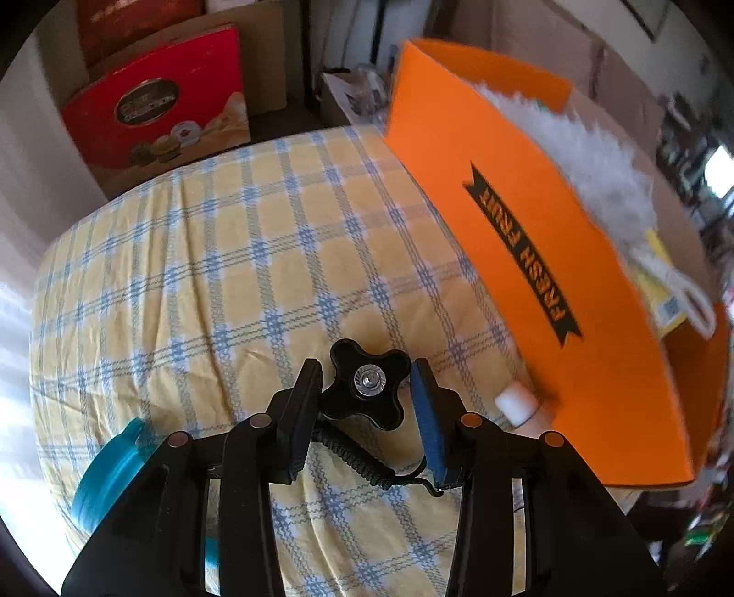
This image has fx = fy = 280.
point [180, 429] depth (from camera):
109mm
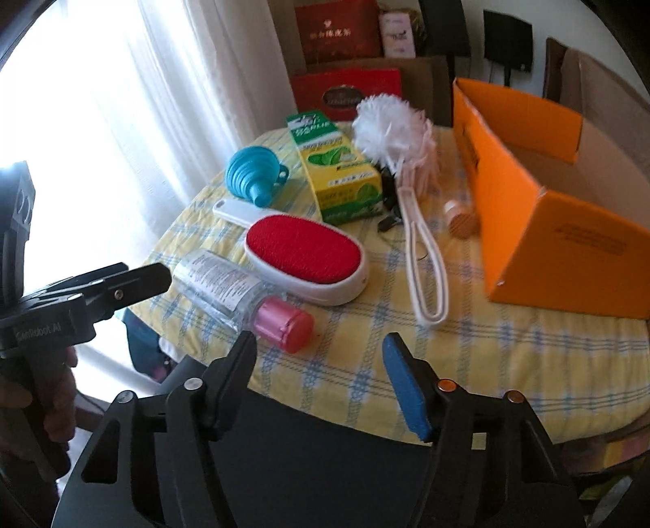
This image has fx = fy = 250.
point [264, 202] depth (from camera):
222mm
